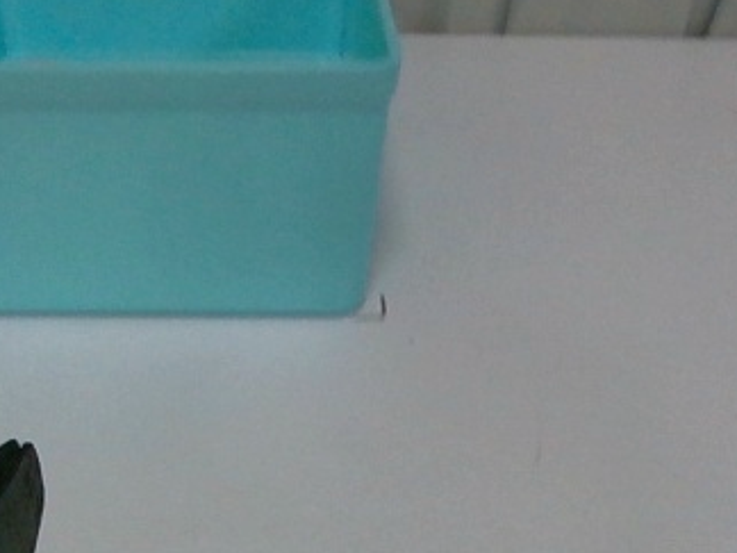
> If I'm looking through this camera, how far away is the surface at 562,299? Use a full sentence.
The camera's distance to the surface at 562,299 comes out to 39.7 cm.
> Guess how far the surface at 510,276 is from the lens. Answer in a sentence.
The surface at 510,276 lies at roughly 41.0 cm from the camera.
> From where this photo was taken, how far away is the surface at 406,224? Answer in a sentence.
The distance between the lens and the surface at 406,224 is 44.5 cm.
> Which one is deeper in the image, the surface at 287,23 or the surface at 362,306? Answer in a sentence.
From the camera's viewpoint, the farther of the surface at 362,306 and the surface at 287,23 is the surface at 287,23.
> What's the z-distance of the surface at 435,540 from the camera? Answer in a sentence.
Relative to the camera, the surface at 435,540 sits at a depth of 28.0 cm.
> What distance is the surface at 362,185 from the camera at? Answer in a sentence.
The range from the camera to the surface at 362,185 is 32.8 cm.
